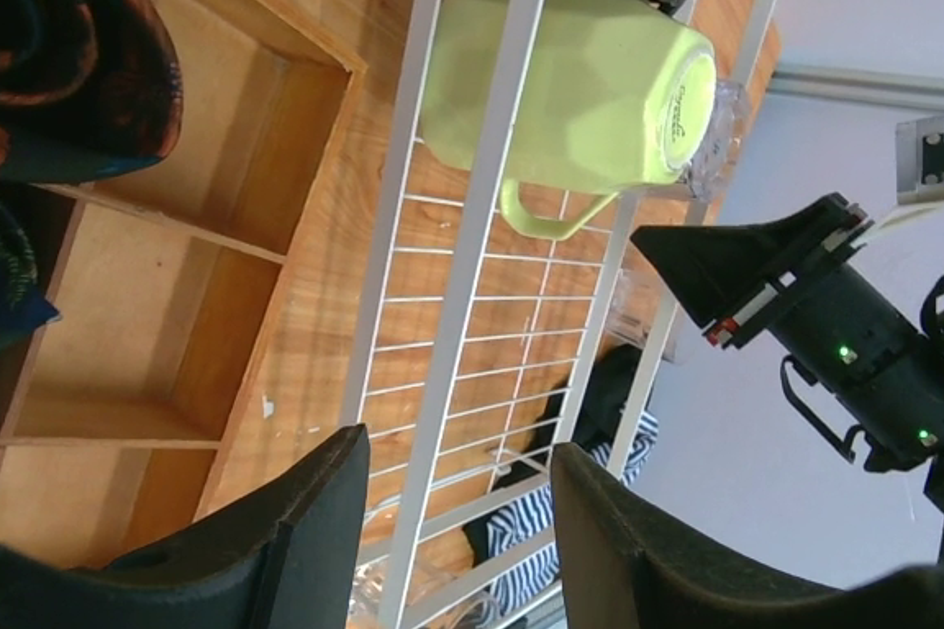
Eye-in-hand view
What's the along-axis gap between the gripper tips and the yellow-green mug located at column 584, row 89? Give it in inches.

Roughly 6.0 inches.

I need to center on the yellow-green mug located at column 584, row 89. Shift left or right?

Right for the yellow-green mug located at column 584, row 89.

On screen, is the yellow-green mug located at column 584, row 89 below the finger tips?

No.

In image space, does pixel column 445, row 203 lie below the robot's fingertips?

No.

